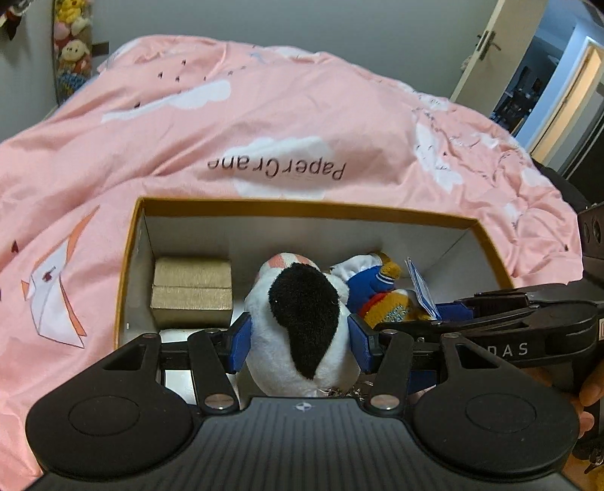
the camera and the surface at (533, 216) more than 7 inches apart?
Yes
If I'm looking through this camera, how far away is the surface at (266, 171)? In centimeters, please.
Roughly 32.1 centimeters
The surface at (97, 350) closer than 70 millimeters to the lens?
No
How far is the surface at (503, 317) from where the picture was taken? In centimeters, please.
Roughly 12.5 centimeters
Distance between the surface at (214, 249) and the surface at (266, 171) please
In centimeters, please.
Roughly 15.2 centimeters
